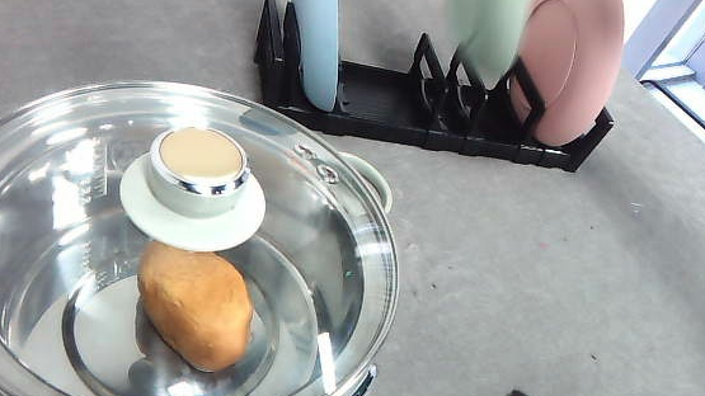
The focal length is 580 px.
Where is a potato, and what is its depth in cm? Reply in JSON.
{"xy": [197, 302], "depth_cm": 33.6}
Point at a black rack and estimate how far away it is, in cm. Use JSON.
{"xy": [422, 107], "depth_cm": 69.4}
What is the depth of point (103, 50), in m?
0.608
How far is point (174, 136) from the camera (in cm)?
27.7
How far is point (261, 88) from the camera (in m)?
0.651
